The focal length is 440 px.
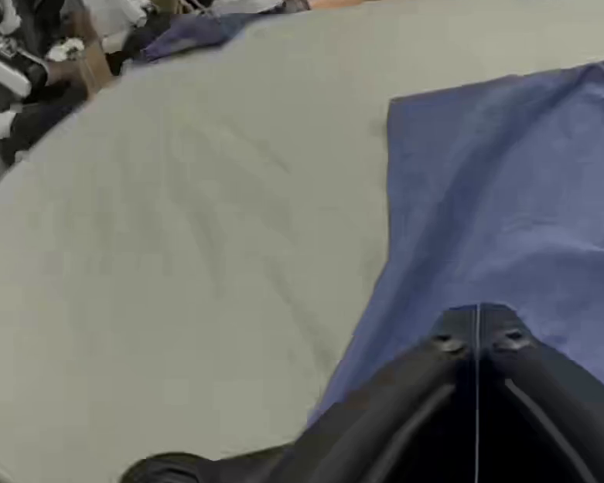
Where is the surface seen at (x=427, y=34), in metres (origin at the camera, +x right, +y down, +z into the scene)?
(0.201, -0.350, 0.667)

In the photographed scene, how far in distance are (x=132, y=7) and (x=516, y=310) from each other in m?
3.86

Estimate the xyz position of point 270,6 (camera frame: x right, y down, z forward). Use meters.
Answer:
(-0.386, -1.985, 3.533)

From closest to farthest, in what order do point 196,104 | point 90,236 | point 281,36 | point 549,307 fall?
point 549,307 → point 90,236 → point 196,104 → point 281,36

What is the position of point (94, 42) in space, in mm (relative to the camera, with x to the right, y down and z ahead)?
(-1589, -1248, 2837)

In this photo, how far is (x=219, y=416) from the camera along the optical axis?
282mm

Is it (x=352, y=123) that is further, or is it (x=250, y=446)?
(x=352, y=123)

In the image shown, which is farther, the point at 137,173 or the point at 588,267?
the point at 137,173

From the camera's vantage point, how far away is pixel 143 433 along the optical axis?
0.949 feet

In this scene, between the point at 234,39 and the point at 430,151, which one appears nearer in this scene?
the point at 430,151

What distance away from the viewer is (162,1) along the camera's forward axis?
13.103ft

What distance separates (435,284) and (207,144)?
387 millimetres

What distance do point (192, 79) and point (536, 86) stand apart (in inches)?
25.54

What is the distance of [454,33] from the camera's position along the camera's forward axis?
0.63m

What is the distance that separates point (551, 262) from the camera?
0.842 ft

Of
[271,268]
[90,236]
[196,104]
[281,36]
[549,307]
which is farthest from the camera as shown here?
[281,36]

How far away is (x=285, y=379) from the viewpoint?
286 mm

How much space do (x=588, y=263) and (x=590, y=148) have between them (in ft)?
0.44

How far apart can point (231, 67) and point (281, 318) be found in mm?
624

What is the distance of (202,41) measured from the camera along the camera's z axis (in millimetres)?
967

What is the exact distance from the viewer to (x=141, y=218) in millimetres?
490

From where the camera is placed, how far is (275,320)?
0.32m

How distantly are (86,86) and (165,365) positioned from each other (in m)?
2.97
